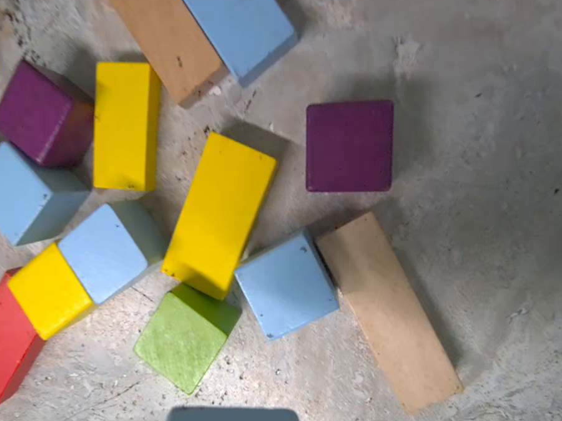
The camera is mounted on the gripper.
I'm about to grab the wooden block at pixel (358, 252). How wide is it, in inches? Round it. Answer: 1 inch.
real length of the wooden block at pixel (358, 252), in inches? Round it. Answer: 3 inches.
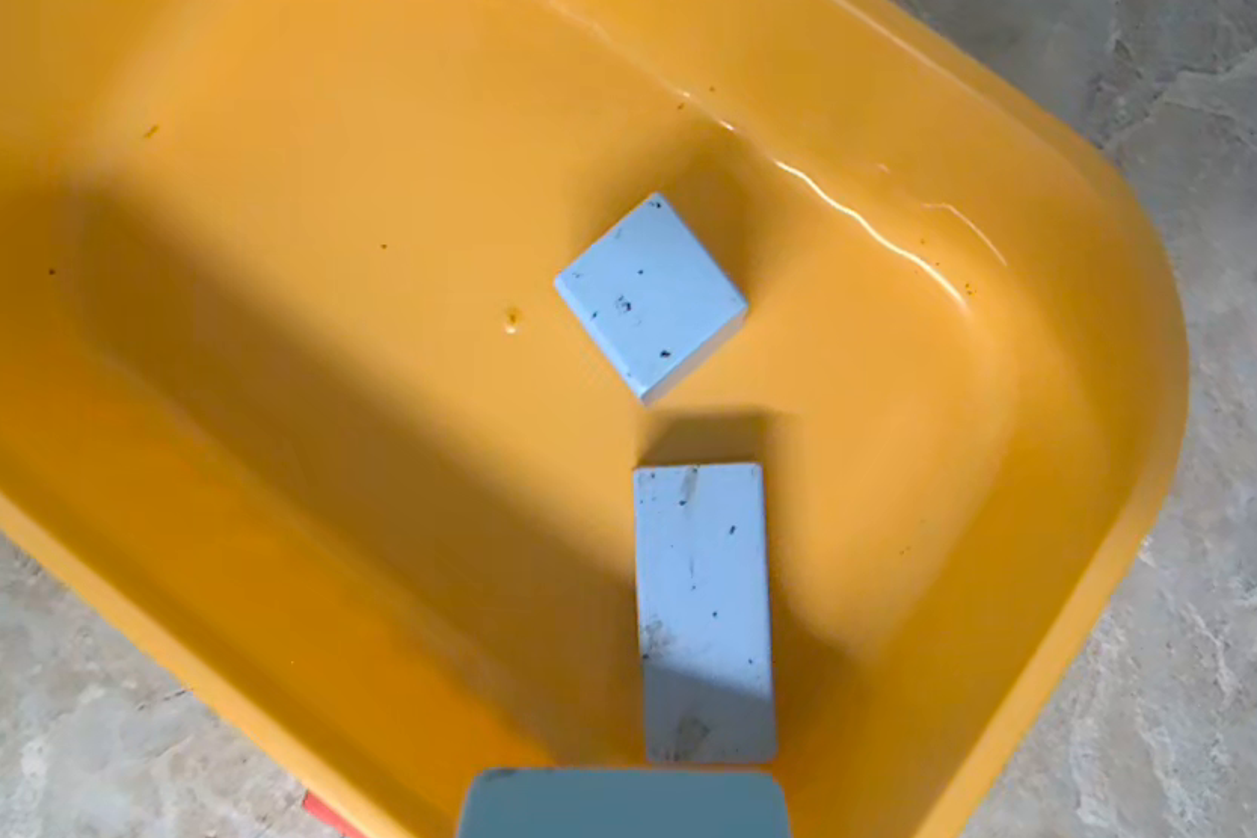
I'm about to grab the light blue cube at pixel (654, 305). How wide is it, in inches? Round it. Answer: 1 inch.
